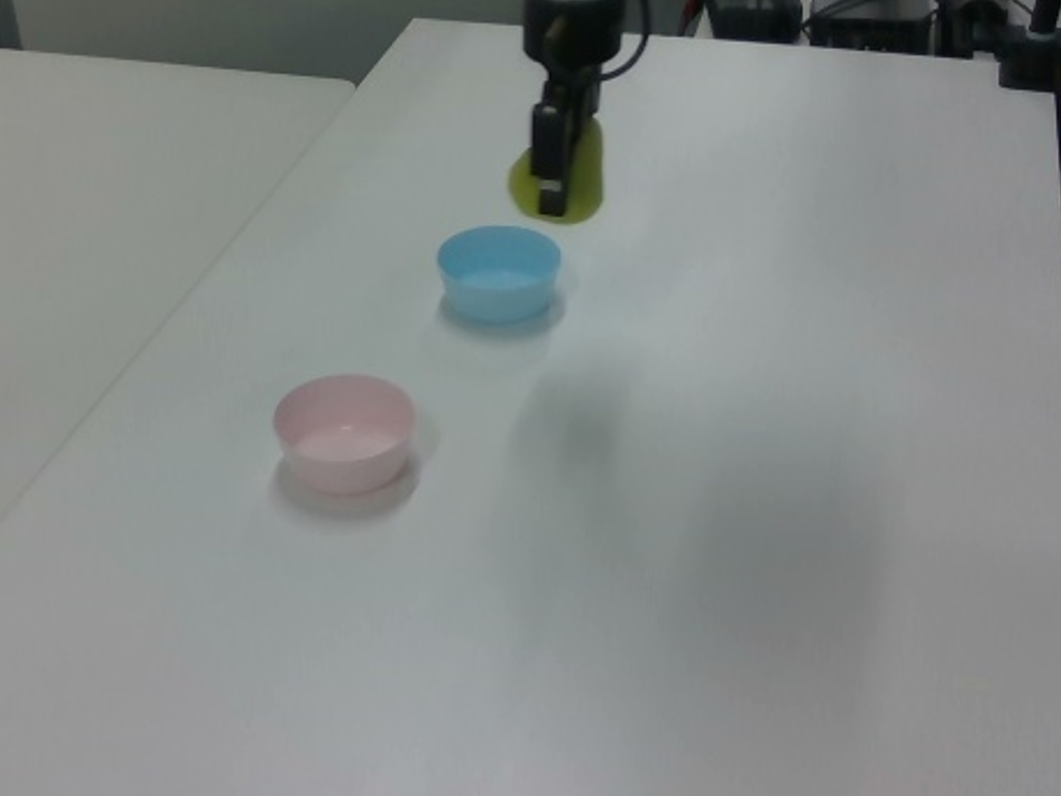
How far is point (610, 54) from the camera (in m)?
1.04
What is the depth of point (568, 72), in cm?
104.3
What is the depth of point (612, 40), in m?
1.04
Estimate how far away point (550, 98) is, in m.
1.06
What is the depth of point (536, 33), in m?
1.04
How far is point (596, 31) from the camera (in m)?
1.02
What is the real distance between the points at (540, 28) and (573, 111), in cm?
6.9
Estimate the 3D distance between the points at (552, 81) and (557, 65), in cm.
1.3
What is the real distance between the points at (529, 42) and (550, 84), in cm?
3.5
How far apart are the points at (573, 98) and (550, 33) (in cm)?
5.2
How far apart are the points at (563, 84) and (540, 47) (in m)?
0.03
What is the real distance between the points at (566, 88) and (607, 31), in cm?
5.1
